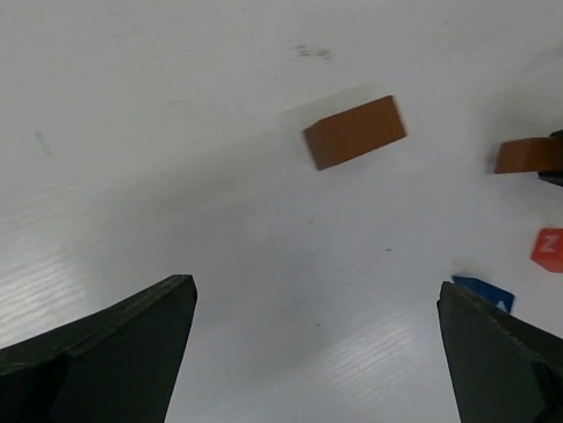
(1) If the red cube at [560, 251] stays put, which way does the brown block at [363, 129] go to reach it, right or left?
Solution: right
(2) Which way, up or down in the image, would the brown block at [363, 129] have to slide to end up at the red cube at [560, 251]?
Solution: down
